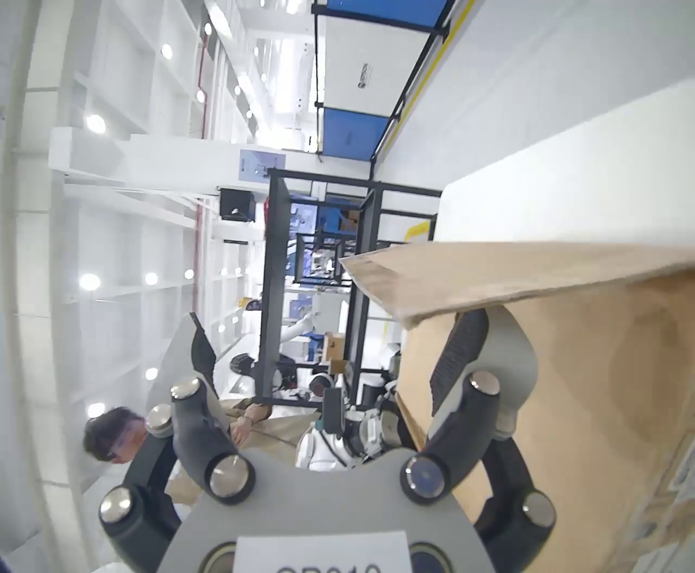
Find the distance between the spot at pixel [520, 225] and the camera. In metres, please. approximately 0.391 m
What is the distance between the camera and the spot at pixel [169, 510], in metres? approximately 0.069 m
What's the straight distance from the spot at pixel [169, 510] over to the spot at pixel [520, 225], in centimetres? approximately 48.2 cm
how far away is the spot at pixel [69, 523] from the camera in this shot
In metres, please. approximately 2.563 m
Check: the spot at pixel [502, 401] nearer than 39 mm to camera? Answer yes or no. no
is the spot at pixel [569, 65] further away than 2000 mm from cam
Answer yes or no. no
